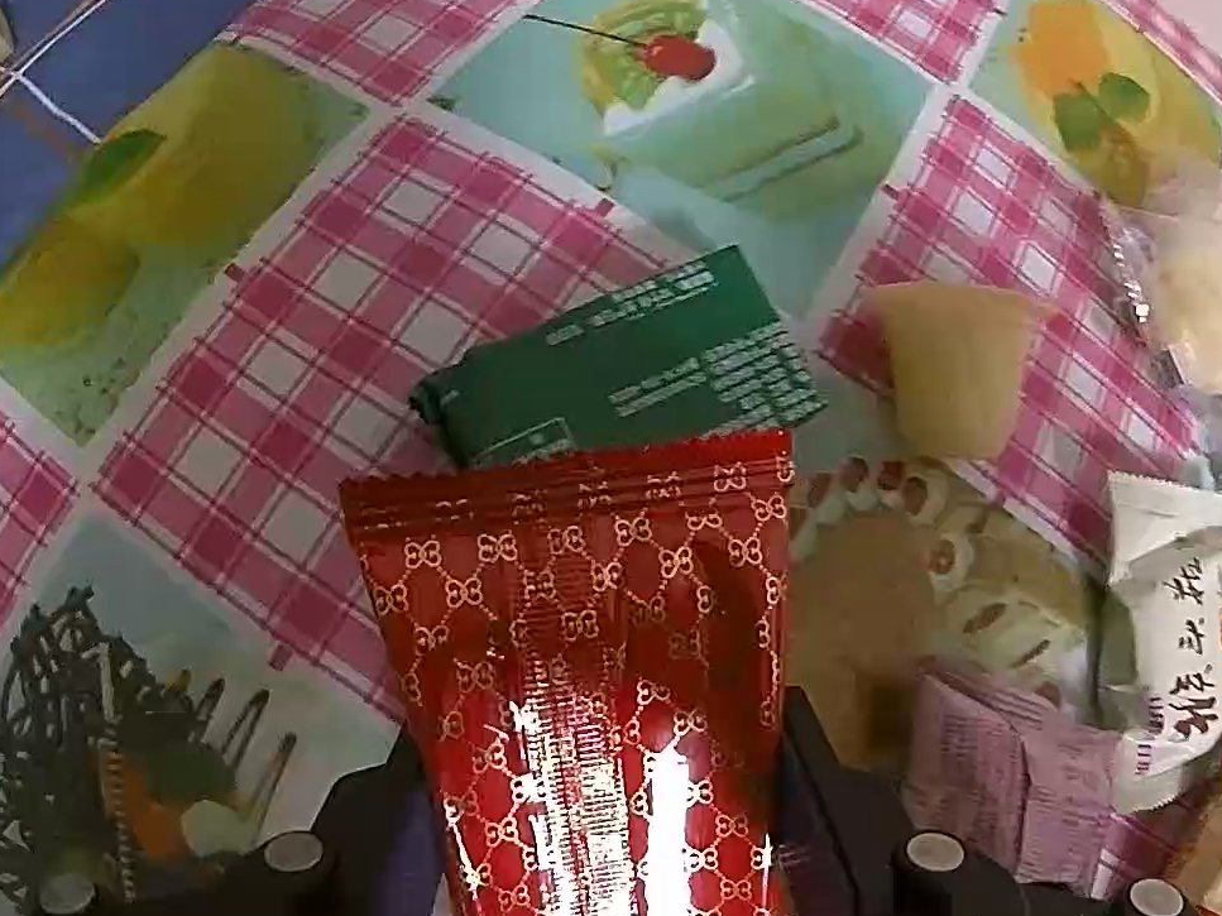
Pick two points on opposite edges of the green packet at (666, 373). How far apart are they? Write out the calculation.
Real size ≈ 7.1 cm
Edge pixels: (452, 459), (787, 326)
Size in pixels = √((787 − 452)² + (459 − 326)²) = 360 px
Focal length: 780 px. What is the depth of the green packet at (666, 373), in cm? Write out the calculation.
Distance = focal length × real size / size in pixels = 780 × 7.1 / 360 = 15.4 cm
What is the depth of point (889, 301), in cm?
15.9
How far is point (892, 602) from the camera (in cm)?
17.1
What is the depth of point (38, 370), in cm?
15.1
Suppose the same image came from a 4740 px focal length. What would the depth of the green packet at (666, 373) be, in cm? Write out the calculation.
Distance = focal length × real size / size in pixels = 4740 × 7.1 / 360 = 93.5 cm
